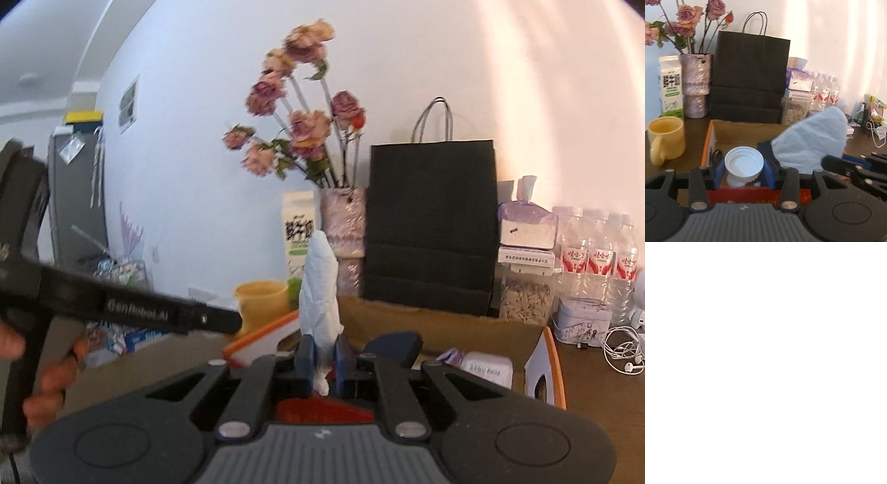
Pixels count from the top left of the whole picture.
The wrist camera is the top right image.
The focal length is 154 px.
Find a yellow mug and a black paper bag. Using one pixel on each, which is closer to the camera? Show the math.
Yellow mug: at (666, 139), depth ≈ 31.4 cm
Black paper bag: at (750, 76), depth ≈ 51.9 cm
Comparison: 31.4 < 51.9
Closer: yellow mug
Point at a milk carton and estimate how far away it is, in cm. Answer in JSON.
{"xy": [671, 87], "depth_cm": 45.6}
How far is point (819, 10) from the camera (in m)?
0.499
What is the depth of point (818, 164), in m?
0.165
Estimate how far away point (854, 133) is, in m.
0.610
